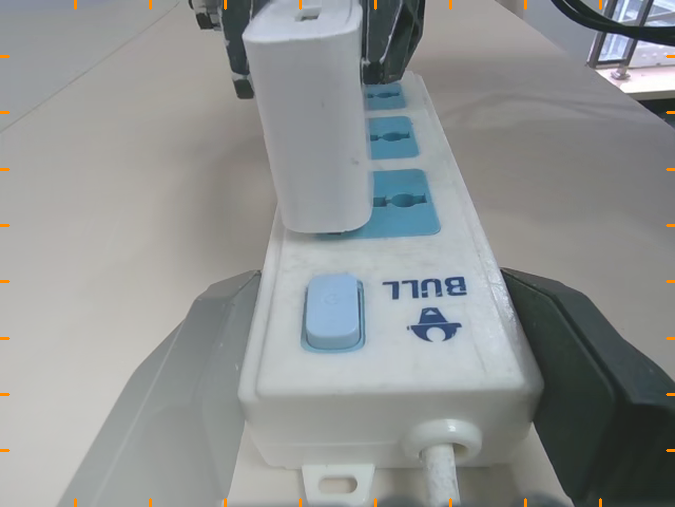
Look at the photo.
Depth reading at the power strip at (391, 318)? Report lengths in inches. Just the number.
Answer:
3.4
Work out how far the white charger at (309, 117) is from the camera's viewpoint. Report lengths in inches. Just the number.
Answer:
3.1
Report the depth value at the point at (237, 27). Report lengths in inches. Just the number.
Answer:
3.3
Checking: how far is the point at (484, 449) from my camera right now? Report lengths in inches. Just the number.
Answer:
3.4
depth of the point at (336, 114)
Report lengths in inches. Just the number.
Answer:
3.1
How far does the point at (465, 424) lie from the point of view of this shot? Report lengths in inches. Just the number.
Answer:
3.1
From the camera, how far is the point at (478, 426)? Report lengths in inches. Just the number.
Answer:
3.2
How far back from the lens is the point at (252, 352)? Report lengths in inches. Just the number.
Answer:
3.2
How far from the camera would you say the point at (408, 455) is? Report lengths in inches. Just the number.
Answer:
3.3
